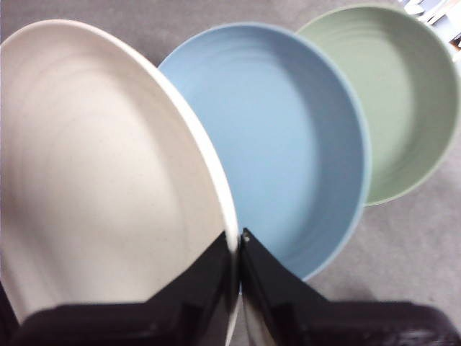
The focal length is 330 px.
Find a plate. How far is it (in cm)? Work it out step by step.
Position in the image: (277, 111)
Opposite edges: (227, 25), (341, 246)
Size in pixels = √((341 − 227)² + (246 − 25)²) = 249 px
True size ≈ 16.9 cm
Distance from the camera = focal length × true size / size in pixels = 330 × 16.9 / 249 = 22.4 cm
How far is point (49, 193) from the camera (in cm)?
19.4
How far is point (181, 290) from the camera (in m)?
0.08
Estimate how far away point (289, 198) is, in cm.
24.7
